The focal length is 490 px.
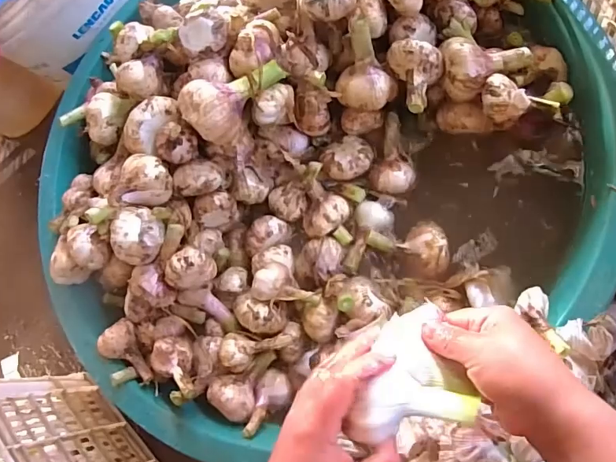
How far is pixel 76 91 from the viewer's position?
649 mm

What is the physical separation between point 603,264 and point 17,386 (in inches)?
29.98

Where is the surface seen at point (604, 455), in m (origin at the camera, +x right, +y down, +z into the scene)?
(0.180, 0.129, 0.227)

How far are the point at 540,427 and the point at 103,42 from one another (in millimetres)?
732

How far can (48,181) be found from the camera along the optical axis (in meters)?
0.619

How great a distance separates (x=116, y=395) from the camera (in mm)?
514

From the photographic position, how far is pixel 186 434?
0.479 meters

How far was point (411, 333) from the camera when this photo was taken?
0.325 m

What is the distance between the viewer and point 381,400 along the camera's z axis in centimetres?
28.6

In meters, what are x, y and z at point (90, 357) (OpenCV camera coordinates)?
(-0.271, 0.148, 0.541)

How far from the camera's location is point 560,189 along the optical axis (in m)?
0.484

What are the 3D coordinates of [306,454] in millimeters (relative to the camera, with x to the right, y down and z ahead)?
(-2, 135, 271)

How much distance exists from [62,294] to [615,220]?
639 mm

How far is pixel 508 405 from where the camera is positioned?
10.65 inches

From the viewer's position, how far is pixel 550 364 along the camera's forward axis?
0.264m
